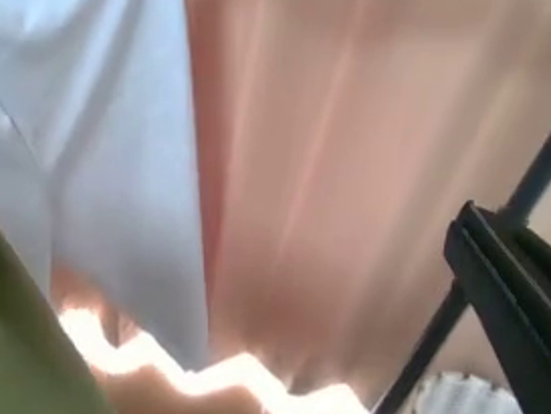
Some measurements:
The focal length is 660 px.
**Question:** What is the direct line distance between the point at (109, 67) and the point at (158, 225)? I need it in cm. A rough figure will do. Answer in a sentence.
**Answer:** That's roughly 22 centimetres.

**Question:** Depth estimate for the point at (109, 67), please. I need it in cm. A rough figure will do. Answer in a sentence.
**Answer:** It's 57 centimetres away.

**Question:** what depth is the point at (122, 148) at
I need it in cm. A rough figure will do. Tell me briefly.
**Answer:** 64 centimetres from the camera.

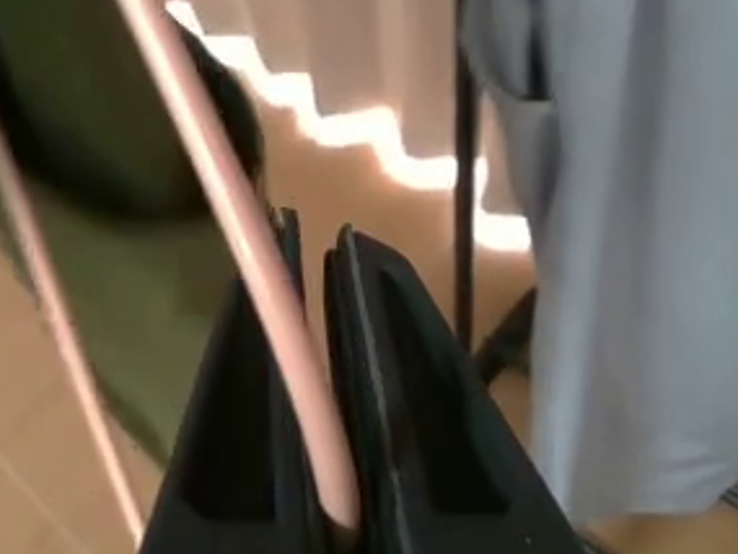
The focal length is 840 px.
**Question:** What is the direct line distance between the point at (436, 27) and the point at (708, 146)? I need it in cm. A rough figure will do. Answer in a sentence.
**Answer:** That's roughly 60 centimetres.

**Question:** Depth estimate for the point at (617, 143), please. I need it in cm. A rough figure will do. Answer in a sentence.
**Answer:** It's 40 centimetres away.

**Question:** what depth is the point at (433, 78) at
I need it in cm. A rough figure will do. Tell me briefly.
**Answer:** 105 centimetres from the camera.

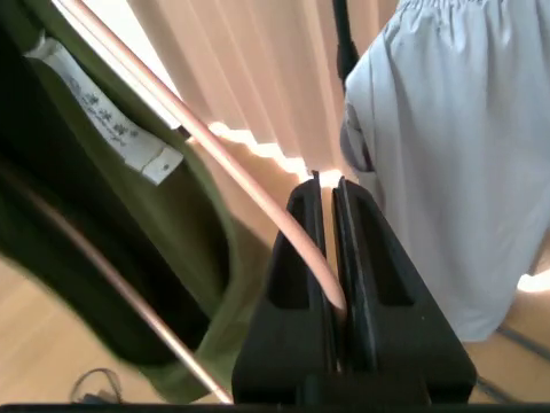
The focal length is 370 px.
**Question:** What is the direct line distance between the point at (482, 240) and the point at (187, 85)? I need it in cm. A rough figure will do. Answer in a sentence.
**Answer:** That's roughly 105 centimetres.

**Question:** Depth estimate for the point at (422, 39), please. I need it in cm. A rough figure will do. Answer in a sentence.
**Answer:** It's 26 centimetres away.

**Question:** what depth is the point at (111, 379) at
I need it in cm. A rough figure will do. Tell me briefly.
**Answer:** 123 centimetres from the camera.

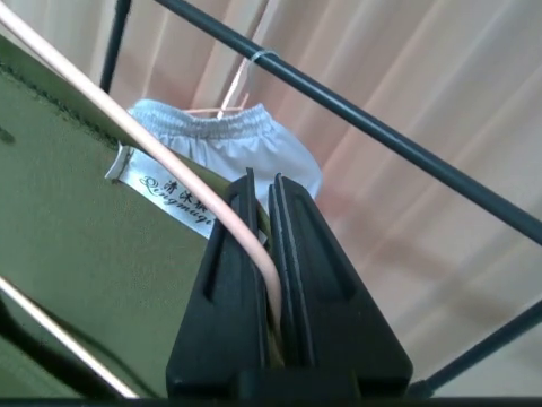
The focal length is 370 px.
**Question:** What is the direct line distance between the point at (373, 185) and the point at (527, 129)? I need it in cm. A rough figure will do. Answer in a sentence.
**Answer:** That's roughly 27 centimetres.

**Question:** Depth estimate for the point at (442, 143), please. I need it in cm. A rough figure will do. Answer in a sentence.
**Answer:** It's 70 centimetres away.

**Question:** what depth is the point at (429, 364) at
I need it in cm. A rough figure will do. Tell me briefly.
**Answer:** 92 centimetres from the camera.

